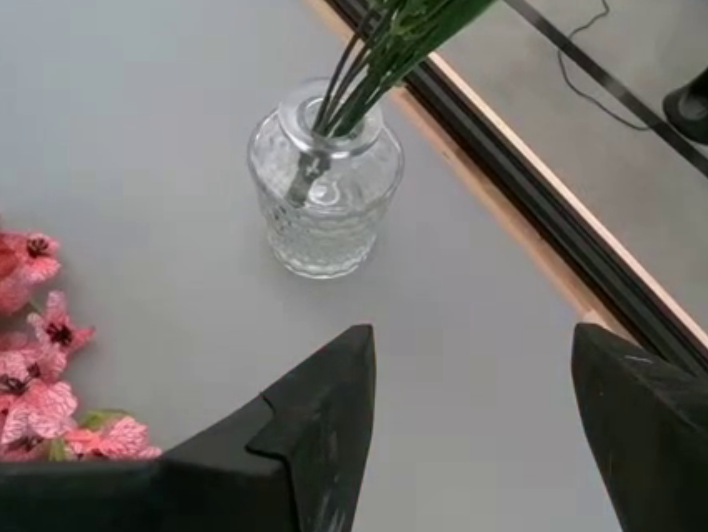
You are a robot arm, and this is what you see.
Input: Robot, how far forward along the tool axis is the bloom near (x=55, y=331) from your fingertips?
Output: around 12.8 cm
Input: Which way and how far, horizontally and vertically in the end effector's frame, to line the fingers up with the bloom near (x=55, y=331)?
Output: left: 18.5 cm, then down: 6.5 cm
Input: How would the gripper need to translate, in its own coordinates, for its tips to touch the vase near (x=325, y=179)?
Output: left: 5.4 cm, then up: 0.4 cm, then forward: 14.3 cm
